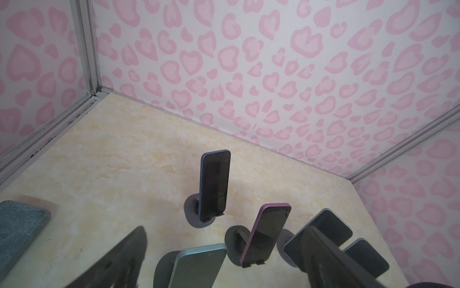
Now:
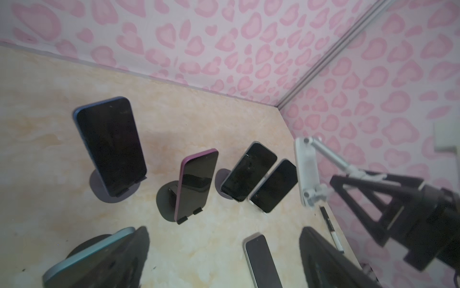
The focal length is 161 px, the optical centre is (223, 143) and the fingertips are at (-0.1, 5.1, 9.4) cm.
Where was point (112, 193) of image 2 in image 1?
[202, 218]
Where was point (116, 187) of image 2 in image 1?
[205, 214]
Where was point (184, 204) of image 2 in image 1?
[250, 250]
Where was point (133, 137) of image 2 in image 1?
[225, 179]
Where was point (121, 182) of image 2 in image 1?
[208, 211]
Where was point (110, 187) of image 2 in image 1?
[202, 212]
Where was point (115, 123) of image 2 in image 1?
[219, 167]
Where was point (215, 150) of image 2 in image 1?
[289, 205]
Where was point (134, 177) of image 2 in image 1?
[217, 210]
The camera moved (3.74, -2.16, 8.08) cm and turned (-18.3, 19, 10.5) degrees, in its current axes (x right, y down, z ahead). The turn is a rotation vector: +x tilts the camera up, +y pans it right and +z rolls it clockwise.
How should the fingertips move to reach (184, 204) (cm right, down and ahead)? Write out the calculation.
Same point in image 1: (250, 250)
Lens distortion: small
With the camera's turn undone = (250, 250) rotated by (18.3, -19, -10.5) degrees = (208, 185)
Parallax in x = 208 - 184 = 24 px
Pixels from centre = 208 - 223 = -15 px
Depth = (focal length * move right - pixels from centre * move ahead) / parallax = (161 * 3.74 - (-15) * 8.08) / 24 = (602.14 - (-121.2)) / 24 = 723.34 / 24 = 30.1 cm
Right of the camera ~ -7.4 cm
Down from the camera ~ 10.6 cm
Offset = (right, down, depth) - fingertips = (-7.4, 10.6, 30.1) - (-0.1, 5.1, 9.4) = (-7.3, 5.5, 20.7) cm
Between the fingers? no
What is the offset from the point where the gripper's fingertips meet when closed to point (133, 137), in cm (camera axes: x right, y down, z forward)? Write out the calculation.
Same point in image 1: (225, 179)
Lens distortion: small
With the camera's turn undone = (225, 179) rotated by (18.3, -19, -10.5) degrees = (172, 131)
Parallax in x = 172 - 133 = 39 px
Pixels from centre = 172 - 223 = -51 px
Depth = (focal length * move right - pixels from centre * move ahead) / parallax = (161 * 3.74 - (-51) * 8.08) / 39 = (602.14 - (-412.08)) / 39 = 1014.22 / 39 = 26.0 cm
Right of the camera = (x - centre x) * depth / focal length = (133 - 223) * 26.0 / 161 = -14.5 cm
Down from the camera = (y - centre y) * depth / focal length = (137 - 143) * 26.0 / 161 = -1.0 cm
Offset = (right, down, depth) - fingertips = (-14.5, -1.0, 26.0) - (-0.1, 5.1, 9.4) = (-14.4, -6.1, 16.6) cm
Between the fingers? no
